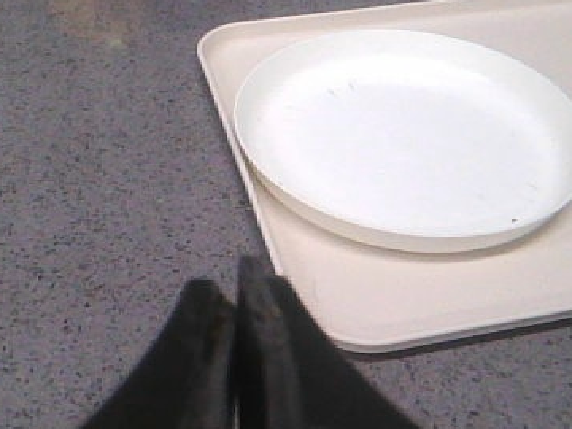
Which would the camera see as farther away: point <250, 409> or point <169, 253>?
point <169, 253>
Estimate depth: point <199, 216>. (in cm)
roughly 38.0 centimeters
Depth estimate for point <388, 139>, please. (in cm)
roughly 42.7 centimeters
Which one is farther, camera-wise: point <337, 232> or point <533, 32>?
point <533, 32>
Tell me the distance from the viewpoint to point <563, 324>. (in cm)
roughly 34.1 centimeters
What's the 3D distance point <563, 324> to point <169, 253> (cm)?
roughly 17.2 centimeters
